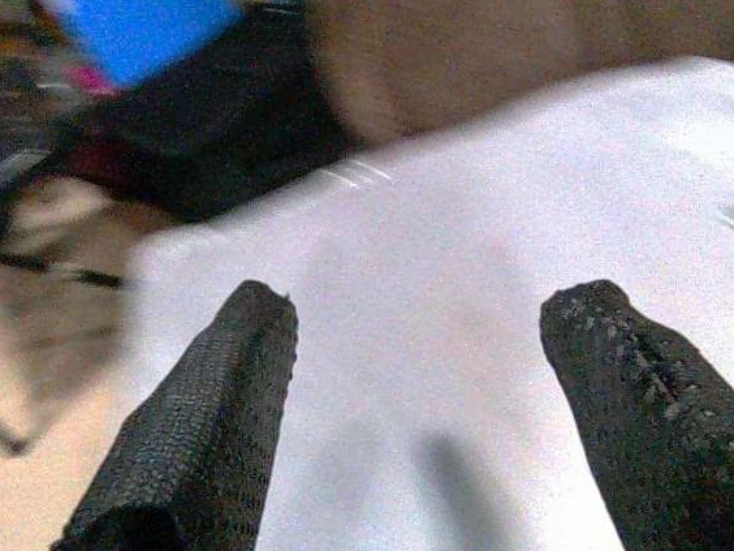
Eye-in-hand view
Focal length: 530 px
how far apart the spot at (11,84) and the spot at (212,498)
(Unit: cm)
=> Roughly 101.3 cm in a straight line.
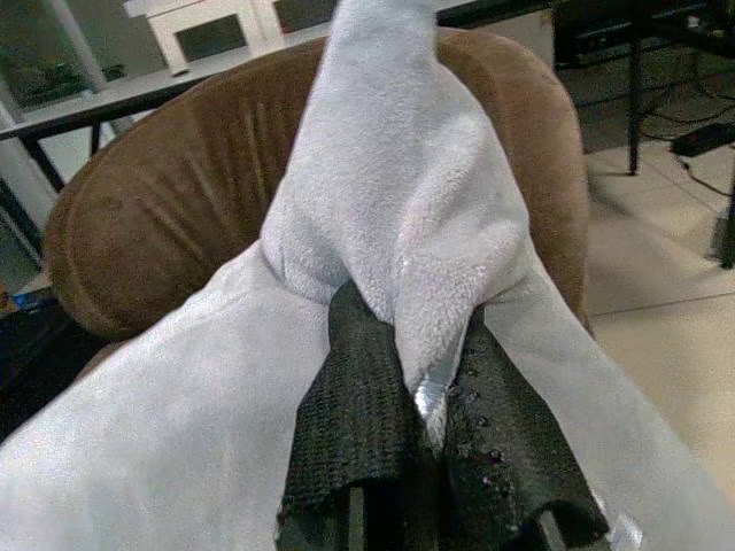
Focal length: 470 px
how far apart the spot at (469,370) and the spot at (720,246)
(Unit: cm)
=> Roughly 135.9 cm in a straight line.
